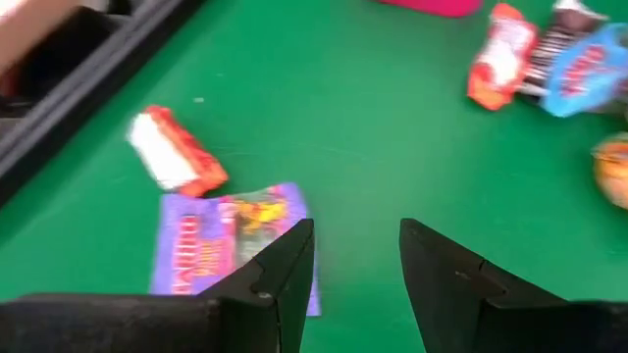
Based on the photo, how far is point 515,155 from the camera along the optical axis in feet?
0.650

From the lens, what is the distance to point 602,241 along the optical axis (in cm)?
17.6

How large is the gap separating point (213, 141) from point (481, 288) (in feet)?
0.629

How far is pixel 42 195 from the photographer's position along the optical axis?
20.9 centimetres

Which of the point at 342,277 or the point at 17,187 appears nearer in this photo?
the point at 342,277

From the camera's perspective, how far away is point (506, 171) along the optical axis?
7.67 inches

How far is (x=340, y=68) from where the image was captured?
232 mm

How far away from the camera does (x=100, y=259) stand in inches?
7.49

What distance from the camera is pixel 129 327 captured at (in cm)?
3.7

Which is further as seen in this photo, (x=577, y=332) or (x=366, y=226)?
(x=366, y=226)

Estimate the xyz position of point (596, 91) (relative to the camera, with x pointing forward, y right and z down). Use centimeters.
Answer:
(18.0, 16.0, -5.1)

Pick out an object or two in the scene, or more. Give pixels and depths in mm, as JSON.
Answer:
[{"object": "green mat", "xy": [373, 128], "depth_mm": 211}, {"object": "purple packet", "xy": [221, 246], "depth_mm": 182}]

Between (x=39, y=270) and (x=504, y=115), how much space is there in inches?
12.17

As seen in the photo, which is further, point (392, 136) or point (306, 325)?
point (392, 136)

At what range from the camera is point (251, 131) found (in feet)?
0.712

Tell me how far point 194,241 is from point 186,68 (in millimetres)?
138

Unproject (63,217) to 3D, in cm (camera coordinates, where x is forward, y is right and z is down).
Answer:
(20.2, -16.3, 2.4)

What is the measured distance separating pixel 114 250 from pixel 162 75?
0.435 ft
